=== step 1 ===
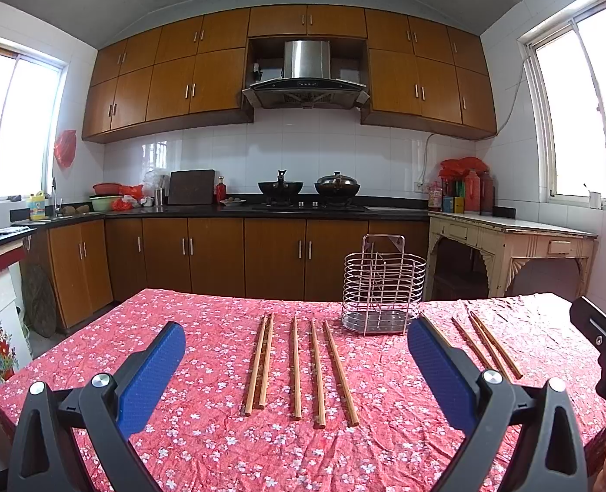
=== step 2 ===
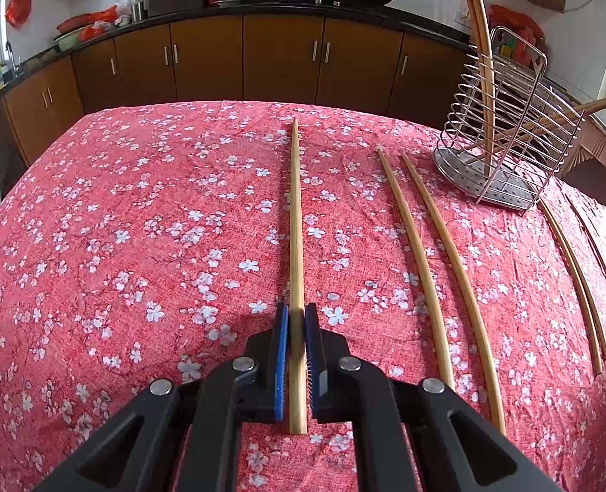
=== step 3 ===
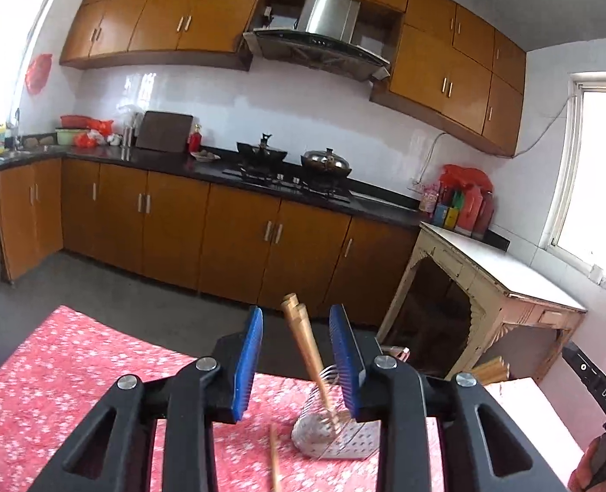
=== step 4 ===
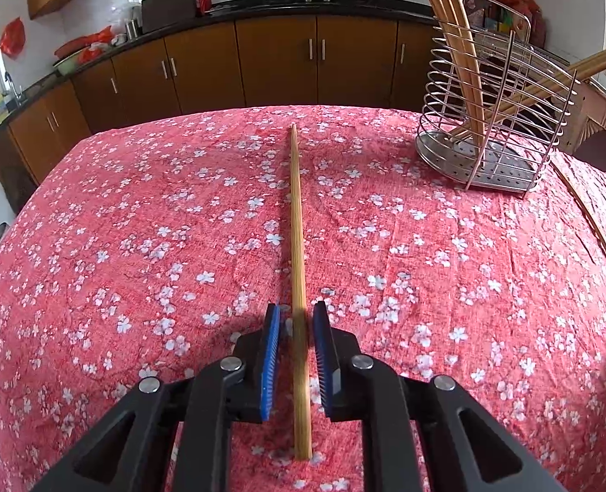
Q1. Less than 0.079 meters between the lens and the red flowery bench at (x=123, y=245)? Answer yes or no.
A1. no

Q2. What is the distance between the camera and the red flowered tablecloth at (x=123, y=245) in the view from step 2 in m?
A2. 0.14 meters

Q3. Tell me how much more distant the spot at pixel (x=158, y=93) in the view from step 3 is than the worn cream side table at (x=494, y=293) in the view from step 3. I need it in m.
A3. 0.85 meters

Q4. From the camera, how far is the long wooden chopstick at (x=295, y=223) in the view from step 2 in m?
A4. 0.16 meters

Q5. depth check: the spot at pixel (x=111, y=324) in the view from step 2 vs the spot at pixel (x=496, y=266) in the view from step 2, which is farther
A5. the spot at pixel (x=496, y=266) in the view from step 2

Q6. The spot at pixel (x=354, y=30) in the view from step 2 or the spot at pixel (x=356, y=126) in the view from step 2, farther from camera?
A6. the spot at pixel (x=354, y=30) in the view from step 2

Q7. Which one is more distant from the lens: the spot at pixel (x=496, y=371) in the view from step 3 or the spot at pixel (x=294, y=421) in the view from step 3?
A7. the spot at pixel (x=294, y=421) in the view from step 3

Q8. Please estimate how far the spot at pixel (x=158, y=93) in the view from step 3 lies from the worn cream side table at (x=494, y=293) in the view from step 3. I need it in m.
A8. 2.30 meters

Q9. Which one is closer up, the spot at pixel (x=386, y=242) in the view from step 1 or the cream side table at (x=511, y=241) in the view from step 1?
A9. the cream side table at (x=511, y=241) in the view from step 1

